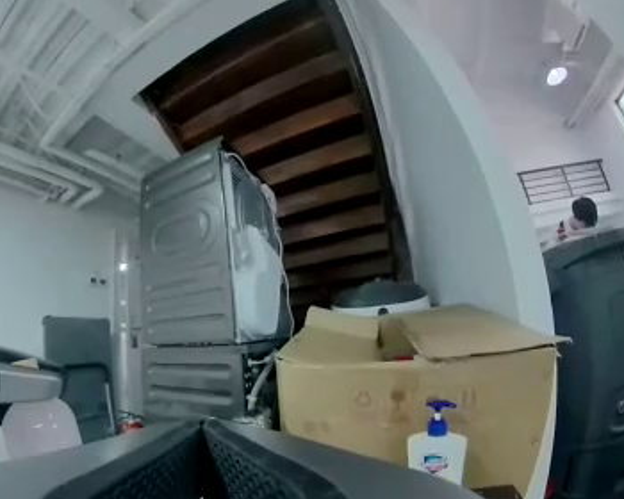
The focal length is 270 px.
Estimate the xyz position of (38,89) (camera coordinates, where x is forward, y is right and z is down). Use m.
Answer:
(1.043, -1.627, -1.160)

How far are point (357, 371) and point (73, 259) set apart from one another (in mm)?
2571

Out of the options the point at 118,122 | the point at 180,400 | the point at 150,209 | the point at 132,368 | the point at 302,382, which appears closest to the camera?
the point at 302,382

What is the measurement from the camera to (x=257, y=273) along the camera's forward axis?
39.05 inches

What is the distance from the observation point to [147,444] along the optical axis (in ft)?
0.209

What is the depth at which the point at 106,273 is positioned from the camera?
2.106 meters

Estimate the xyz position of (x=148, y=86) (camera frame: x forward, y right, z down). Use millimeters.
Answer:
(1444, -975, -1134)

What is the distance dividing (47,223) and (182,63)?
1783 mm

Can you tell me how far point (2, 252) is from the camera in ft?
3.883

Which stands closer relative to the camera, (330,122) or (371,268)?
(330,122)

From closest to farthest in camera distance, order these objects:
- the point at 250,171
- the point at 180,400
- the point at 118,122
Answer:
the point at 180,400, the point at 250,171, the point at 118,122

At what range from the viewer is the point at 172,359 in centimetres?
88.0

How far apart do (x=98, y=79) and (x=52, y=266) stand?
64.04 inches

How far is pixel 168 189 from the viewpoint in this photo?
1060mm

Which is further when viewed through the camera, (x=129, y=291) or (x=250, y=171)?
(x=129, y=291)

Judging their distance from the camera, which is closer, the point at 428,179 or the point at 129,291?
the point at 428,179

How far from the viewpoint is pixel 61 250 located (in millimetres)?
1698

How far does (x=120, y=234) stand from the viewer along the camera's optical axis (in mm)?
2363

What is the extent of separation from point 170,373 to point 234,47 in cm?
179.4

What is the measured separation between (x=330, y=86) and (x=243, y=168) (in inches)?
34.60

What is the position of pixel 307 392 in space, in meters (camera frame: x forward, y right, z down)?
(0.501, 0.005, 0.281)

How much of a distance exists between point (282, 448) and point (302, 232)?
2237 millimetres

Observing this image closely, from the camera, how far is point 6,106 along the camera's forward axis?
99.6 cm
